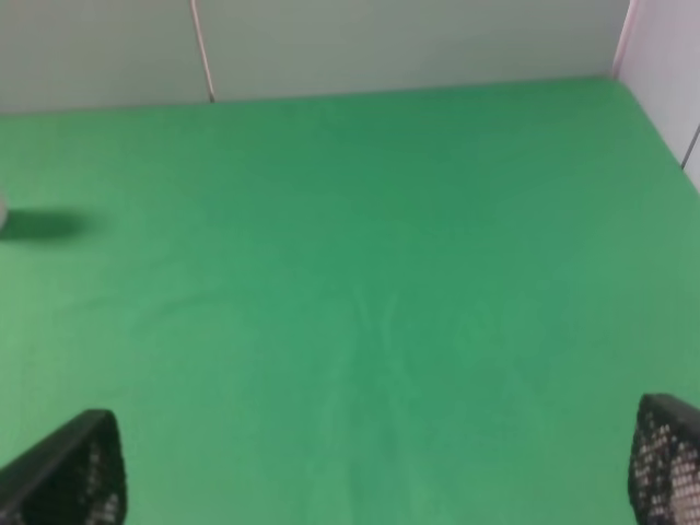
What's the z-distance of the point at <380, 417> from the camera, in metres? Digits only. 0.413
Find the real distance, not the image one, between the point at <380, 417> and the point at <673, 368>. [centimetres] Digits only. 19.5
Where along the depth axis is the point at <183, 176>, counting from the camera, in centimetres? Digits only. 58.6
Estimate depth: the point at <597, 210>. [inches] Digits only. 21.6
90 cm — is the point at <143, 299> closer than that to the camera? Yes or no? yes
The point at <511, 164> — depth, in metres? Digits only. 0.593
